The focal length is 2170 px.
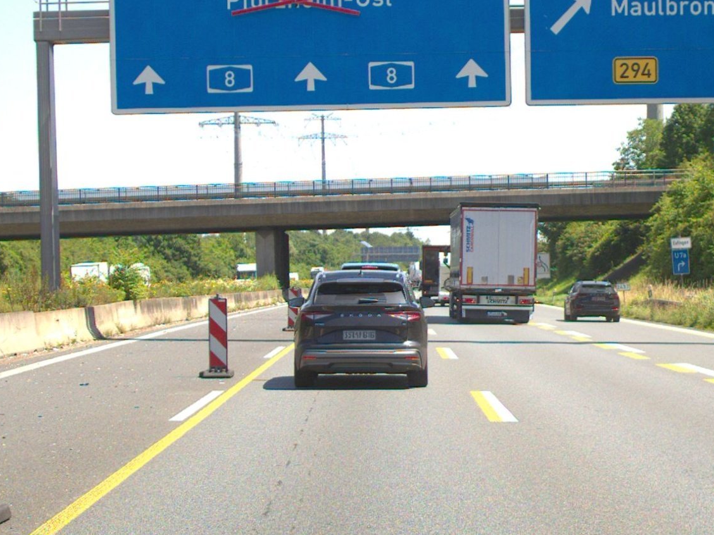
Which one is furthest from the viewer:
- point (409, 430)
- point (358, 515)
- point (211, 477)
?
point (409, 430)

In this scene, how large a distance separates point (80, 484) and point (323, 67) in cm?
3528

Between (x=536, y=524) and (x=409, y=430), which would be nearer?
(x=536, y=524)

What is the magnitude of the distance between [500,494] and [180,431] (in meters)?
6.44

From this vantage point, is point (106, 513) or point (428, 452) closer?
point (106, 513)

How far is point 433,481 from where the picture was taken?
16186 mm

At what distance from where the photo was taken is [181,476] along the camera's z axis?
16717 millimetres

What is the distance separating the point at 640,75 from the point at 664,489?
3549 cm

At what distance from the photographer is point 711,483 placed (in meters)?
16.4

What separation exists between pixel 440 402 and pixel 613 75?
25.0m

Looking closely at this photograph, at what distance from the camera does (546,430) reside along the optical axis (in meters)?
21.8

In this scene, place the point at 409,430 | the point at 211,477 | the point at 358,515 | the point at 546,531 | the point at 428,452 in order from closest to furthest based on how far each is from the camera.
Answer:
1. the point at 546,531
2. the point at 358,515
3. the point at 211,477
4. the point at 428,452
5. the point at 409,430

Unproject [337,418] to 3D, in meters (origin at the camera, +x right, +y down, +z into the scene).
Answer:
(-0.21, 1.62, 23.35)

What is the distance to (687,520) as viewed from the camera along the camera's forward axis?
45.4 feet

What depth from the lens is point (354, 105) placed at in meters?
50.5

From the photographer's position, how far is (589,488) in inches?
617

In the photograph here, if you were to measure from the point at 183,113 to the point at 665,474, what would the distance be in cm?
3461

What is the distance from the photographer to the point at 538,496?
15110 millimetres

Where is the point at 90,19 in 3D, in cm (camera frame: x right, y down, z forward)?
(-624, -576, 5088)

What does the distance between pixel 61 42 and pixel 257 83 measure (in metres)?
4.73

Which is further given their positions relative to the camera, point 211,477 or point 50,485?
point 211,477

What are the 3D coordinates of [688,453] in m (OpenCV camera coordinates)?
(2.93, 1.64, 19.12)

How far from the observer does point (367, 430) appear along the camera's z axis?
21.3 meters
